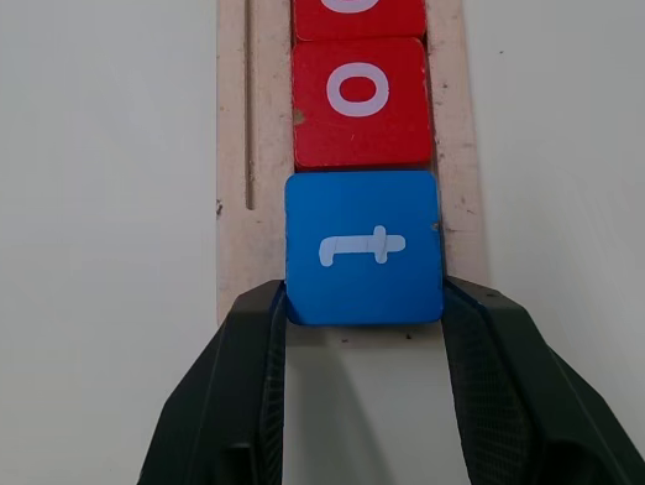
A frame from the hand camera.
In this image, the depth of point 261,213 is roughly 4.7 in.
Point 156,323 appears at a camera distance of 4.7 in.
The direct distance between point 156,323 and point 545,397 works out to 3.6 in.
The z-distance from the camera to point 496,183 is 4.8 in.
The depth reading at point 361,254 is 3.8 in.
